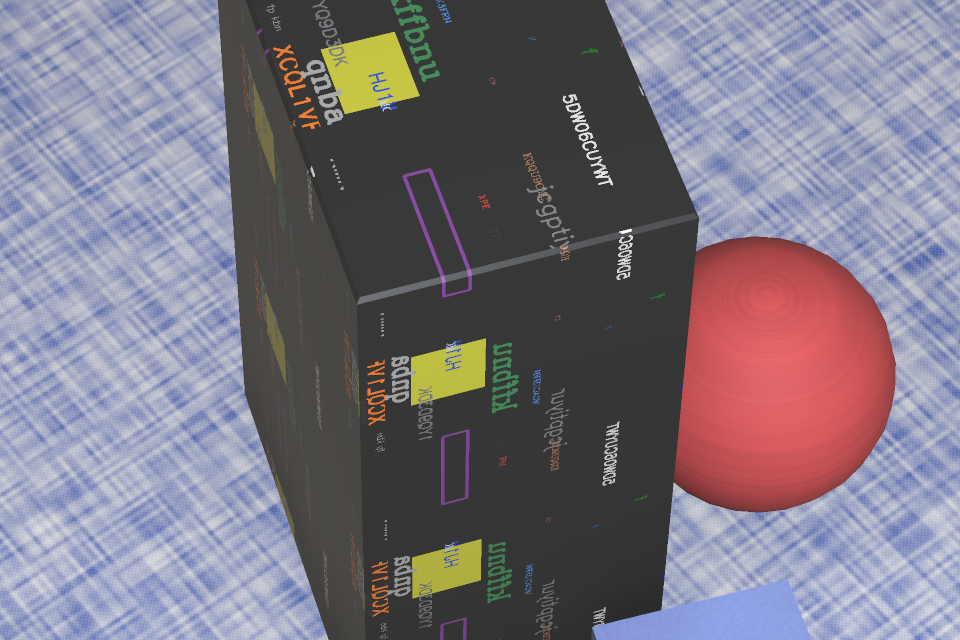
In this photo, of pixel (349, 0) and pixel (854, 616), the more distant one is pixel (854, 616).
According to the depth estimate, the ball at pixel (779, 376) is 0.78 m from the camera.
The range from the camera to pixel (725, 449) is 0.78 m.
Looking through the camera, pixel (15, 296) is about 0.85 m away.
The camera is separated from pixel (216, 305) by 0.85 m.
